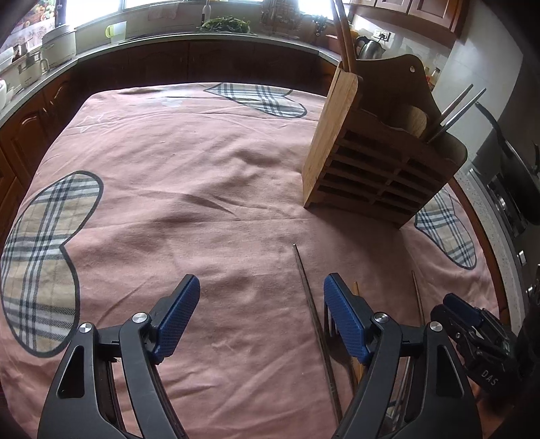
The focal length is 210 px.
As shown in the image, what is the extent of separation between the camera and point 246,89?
0.361 m

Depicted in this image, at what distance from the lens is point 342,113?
135 mm

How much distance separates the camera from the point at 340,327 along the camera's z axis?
0.086 meters

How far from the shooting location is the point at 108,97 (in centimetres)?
29.1

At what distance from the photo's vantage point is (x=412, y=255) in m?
0.205

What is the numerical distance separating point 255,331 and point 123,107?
15.76 inches

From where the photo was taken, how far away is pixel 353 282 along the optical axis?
17.1 cm

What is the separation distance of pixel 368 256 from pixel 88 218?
0.284 meters

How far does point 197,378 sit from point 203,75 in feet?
4.185

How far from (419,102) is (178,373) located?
12.69 inches

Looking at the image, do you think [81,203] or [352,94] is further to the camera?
[81,203]

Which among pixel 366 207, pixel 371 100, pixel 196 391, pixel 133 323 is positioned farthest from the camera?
pixel 366 207

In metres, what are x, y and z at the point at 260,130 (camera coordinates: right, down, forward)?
(0.000, -0.128, 0.276)

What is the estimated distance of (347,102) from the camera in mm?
126

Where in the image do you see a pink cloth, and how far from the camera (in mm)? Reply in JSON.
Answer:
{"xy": [189, 209], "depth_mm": 182}

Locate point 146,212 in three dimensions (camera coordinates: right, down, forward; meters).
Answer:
(-0.104, -0.009, 0.171)

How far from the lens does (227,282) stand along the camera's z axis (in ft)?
0.503

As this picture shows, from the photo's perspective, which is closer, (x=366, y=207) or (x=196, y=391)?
(x=196, y=391)
